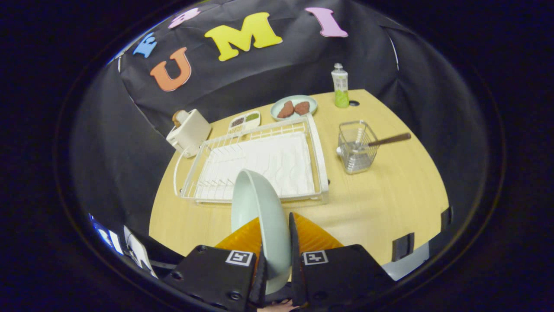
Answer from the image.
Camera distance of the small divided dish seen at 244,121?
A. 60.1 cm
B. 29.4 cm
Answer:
A
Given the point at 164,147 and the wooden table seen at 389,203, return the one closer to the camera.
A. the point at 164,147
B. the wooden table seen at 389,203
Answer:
B
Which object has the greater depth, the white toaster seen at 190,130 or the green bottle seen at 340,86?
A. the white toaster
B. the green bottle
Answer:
A
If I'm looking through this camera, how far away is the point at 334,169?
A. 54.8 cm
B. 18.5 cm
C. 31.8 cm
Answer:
C
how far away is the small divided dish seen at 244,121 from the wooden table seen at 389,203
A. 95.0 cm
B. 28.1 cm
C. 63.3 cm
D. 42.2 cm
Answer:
C
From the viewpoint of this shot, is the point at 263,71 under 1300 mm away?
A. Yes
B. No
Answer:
A
